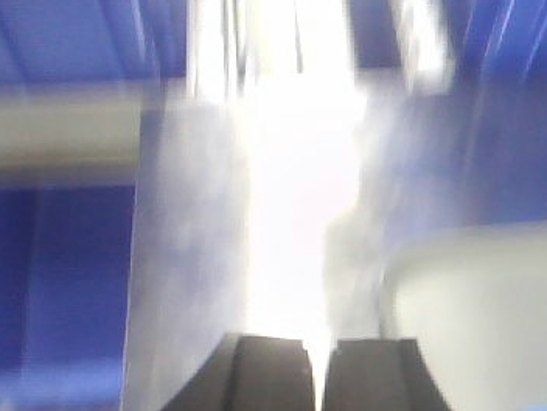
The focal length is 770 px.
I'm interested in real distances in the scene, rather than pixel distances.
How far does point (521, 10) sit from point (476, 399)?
0.25 m

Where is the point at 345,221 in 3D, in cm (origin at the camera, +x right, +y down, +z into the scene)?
(4.3, 1.0, 45.7)

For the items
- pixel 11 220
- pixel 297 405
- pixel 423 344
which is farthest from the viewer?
pixel 11 220

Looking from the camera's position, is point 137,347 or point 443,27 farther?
point 443,27

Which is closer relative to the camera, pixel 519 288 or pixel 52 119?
pixel 519 288

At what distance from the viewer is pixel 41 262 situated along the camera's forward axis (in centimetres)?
111.4

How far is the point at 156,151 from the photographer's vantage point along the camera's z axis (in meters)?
0.50

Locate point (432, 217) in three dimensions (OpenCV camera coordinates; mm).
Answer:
(95, 7, 457)

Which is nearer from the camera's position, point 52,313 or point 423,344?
point 423,344

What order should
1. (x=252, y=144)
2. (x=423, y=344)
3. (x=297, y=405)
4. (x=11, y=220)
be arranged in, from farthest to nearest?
(x=11, y=220) → (x=252, y=144) → (x=423, y=344) → (x=297, y=405)

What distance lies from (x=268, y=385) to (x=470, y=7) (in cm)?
48.0

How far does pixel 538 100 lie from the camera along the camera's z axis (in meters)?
0.52

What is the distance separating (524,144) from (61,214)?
32.51 inches

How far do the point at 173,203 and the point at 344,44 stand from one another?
18.7 cm

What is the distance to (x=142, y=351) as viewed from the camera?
1.325 ft

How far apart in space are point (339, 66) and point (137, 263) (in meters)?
0.21

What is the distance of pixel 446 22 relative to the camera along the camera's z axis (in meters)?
0.60

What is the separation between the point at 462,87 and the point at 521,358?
0.21 meters

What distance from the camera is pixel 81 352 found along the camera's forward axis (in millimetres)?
1031

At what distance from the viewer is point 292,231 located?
1.488ft

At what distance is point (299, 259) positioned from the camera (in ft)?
1.45

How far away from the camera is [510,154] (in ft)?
1.59

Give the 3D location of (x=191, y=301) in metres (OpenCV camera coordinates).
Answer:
(-0.045, 0.053, 0.424)
